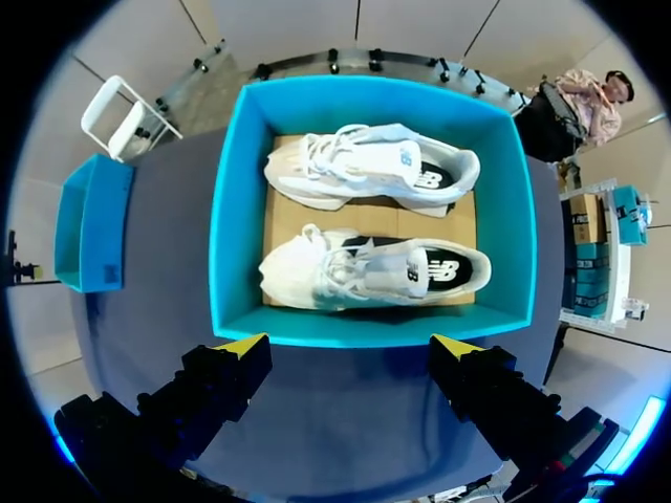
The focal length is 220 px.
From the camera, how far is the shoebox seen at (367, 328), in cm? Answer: Approximately 23.0 centimetres.
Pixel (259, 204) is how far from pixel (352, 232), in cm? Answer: Approximately 14.3 centimetres.
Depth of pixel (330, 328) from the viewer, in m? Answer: Approximately 0.228 metres.
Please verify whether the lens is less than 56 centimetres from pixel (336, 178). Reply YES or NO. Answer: YES.
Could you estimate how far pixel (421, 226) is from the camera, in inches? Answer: Approximately 13.2 inches.
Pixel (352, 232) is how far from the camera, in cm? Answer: Approximately 30.5 centimetres.
